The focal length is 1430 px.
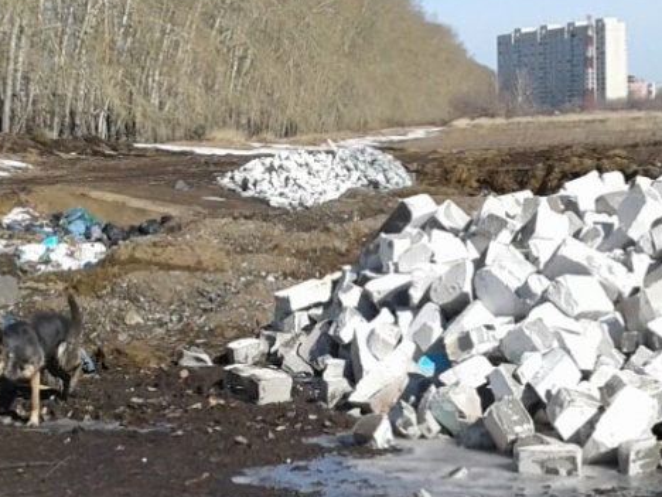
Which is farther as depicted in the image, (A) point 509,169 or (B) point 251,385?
(A) point 509,169

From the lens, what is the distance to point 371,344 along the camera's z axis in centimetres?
1023

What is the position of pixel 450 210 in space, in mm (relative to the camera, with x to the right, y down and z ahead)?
(1013, -318, 12214)

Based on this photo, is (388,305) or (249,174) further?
(249,174)

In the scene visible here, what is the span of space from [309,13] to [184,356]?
61987mm

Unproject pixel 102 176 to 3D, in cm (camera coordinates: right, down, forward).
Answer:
(-523, -164, 3275)

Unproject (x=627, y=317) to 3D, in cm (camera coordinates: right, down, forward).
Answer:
(206, 49, 999)

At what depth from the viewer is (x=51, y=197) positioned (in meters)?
23.4

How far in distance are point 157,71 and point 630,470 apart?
48507 millimetres

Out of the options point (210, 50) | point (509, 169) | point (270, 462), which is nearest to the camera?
point (270, 462)

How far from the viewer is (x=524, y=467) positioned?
793 centimetres

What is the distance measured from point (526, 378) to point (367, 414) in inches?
50.3

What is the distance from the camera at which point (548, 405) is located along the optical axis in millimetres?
8494

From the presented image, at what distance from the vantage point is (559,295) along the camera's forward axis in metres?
10.1

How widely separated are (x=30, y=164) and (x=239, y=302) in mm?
21809

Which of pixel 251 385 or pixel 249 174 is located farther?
pixel 249 174

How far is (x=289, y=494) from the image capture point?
761cm

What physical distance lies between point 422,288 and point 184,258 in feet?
18.8

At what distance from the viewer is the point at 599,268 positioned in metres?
10.6

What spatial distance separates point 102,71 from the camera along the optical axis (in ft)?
160

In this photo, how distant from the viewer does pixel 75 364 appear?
32.9 ft

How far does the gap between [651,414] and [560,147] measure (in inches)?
1243

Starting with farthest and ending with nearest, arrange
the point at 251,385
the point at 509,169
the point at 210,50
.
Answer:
the point at 210,50 > the point at 509,169 > the point at 251,385
